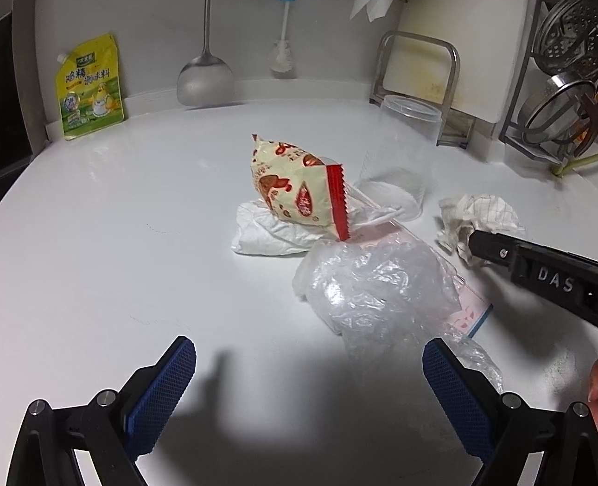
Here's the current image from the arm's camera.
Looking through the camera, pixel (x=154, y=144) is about 324 mm away.
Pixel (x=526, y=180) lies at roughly 367 mm from the camera.
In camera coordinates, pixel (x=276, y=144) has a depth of 208 mm.
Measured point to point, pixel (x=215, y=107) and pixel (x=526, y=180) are 552 mm apart.
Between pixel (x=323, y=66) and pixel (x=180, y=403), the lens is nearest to pixel (x=180, y=403).
